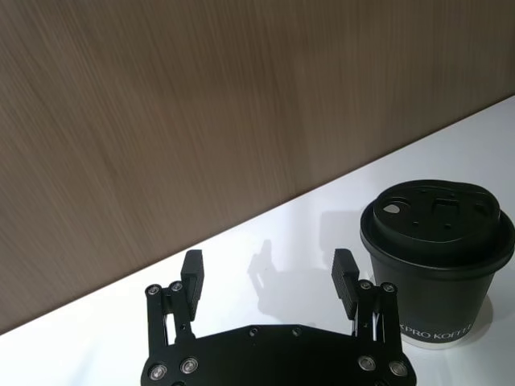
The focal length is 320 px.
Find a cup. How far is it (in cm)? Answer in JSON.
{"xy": [437, 237], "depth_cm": 17.9}
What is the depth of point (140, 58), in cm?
30.2
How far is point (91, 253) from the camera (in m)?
0.35
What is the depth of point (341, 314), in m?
0.27
